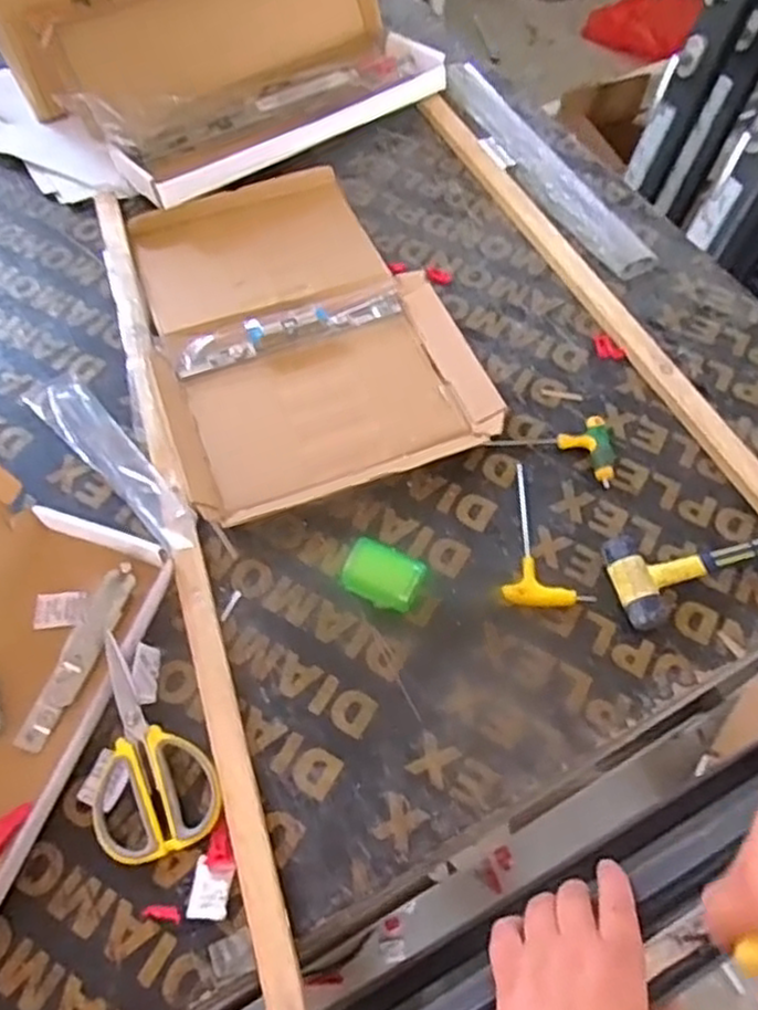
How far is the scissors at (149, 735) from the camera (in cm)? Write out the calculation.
Edge pixels: (115, 640), (99, 844)
True size across the view ~ 15.3 cm
Apparent size = sqrt((115 - 99)**2 + (844 - 640)**2) = 205 px
Focal length ~ 770 px
Depth = focal length * true size / apparent size = 770 * 15.3 / 205 = 57.5 cm
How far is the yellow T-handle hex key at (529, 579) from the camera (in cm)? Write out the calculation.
Edge pixels: (516, 462), (591, 602)
True size across the view ~ 13.9 cm
Apparent size = sqrt((591 - 516)**2 + (602 - 462)**2) = 159 px
Depth = focal length * true size / apparent size = 770 * 13.9 / 159 = 67.3 cm
